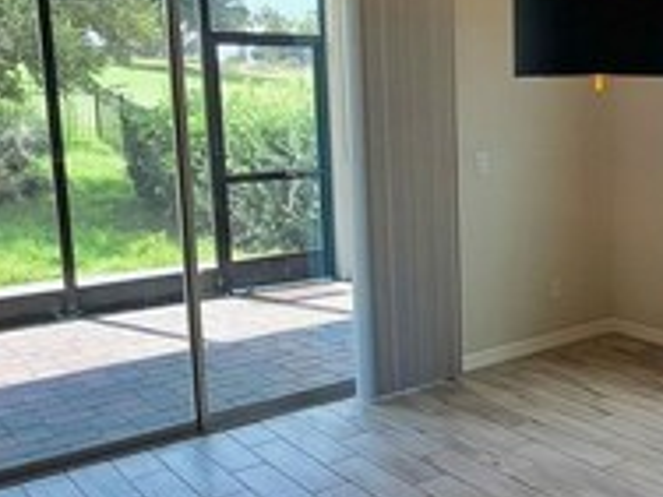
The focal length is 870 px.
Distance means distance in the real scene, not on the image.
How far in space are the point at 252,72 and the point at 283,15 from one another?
1.30 feet

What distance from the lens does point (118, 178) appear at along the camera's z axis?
16.0 ft

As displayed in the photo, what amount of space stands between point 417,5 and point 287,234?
2.17 meters

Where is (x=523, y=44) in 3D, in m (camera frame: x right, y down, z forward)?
(0.54, -0.58, 2.40)

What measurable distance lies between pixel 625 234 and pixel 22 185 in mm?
3280

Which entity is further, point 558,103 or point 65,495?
point 558,103

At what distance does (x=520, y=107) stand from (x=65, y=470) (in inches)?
110

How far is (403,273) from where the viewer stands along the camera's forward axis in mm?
4556

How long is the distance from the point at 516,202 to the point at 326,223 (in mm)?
1615

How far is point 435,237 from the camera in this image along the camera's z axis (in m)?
4.61

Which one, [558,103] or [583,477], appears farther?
[558,103]

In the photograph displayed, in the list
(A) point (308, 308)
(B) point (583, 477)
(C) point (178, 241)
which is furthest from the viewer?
(A) point (308, 308)

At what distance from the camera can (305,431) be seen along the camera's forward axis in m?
4.27

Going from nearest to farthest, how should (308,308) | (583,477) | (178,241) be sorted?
(583,477) → (178,241) → (308,308)

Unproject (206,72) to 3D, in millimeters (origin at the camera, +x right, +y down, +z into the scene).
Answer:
(-616, -983, 5218)

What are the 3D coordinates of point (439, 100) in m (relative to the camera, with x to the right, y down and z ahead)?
(0.57, -0.76, 4.50)

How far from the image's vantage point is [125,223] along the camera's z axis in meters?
5.00

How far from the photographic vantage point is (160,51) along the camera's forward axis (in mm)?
4368

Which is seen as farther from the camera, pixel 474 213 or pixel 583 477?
pixel 474 213

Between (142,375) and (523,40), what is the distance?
10.7ft

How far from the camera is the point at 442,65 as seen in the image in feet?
14.7

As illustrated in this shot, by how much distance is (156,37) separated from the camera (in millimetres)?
4375

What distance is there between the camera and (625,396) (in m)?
4.25
